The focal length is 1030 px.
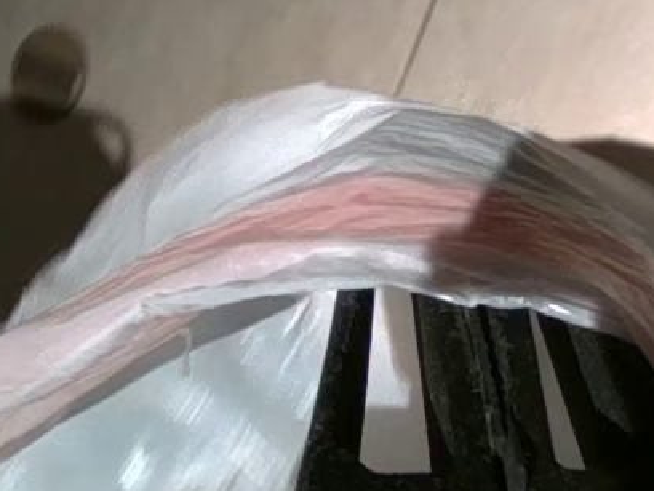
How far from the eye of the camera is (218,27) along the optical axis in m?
0.583

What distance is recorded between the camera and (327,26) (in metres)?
0.550

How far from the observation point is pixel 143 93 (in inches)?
23.74

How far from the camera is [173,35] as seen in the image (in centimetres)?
59.6
